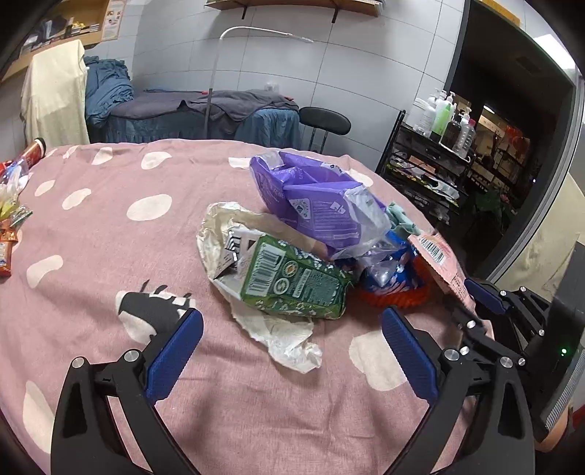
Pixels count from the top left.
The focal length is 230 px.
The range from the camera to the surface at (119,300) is 13.6 cm.
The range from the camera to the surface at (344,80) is 105.5 cm.
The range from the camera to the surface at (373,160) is 127.3 cm.
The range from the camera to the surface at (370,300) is 21.4 cm.
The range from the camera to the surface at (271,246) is 14.8 cm.
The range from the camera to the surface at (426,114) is 73.1 cm.
